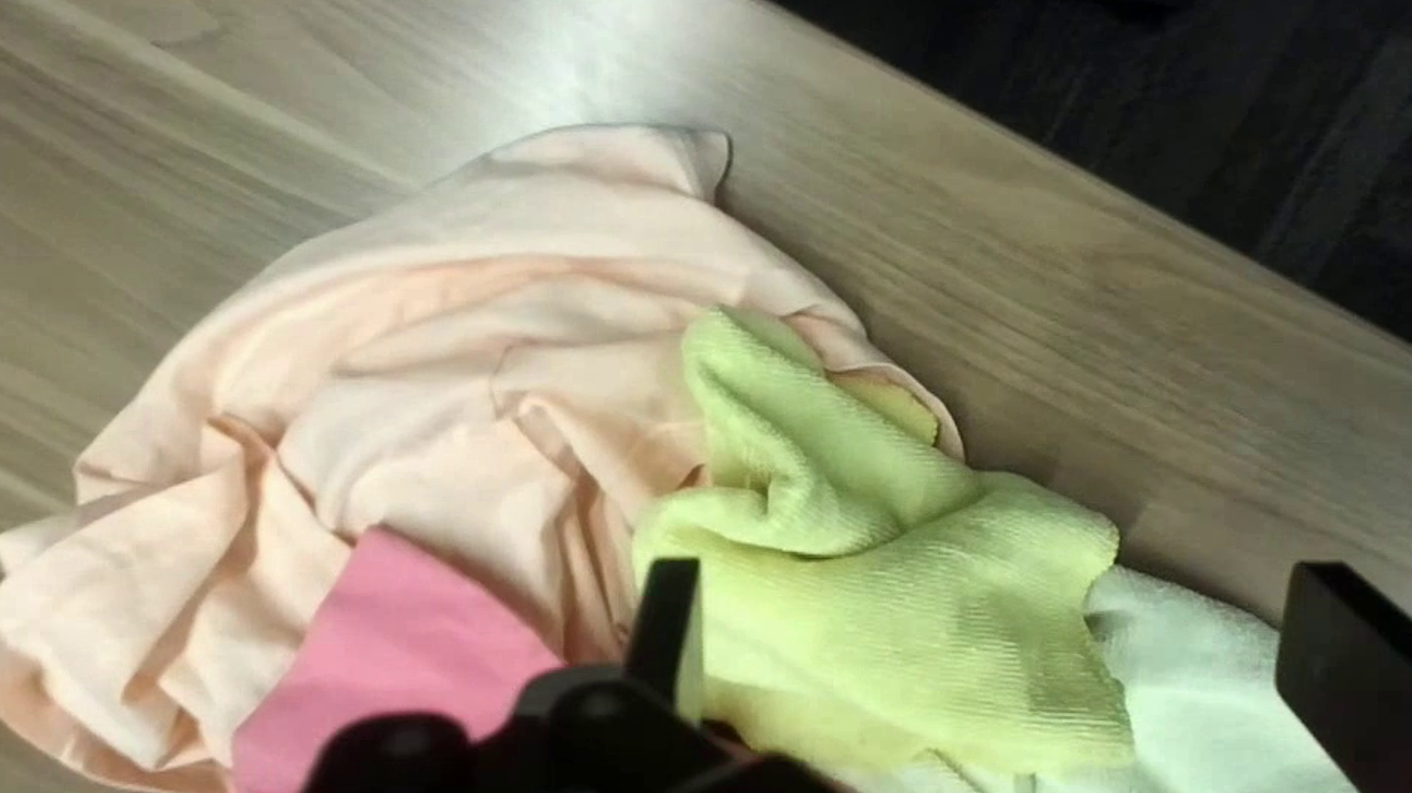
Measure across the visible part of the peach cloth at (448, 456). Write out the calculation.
Real size ≈ 30.8 cm
Opposite edges: (5, 720), (785, 257)
Apparent size = √((785 - 5)² + (720 - 257)²) = 907 px
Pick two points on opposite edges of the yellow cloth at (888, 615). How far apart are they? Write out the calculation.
Real size ≈ 11.9 cm
Opposite edges: (852, 765), (936, 424)
Apparent size = √((936 - 852)² + (765 - 424)²) = 351 px
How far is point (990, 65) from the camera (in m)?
1.019
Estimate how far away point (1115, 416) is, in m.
0.377
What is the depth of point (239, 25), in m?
0.369
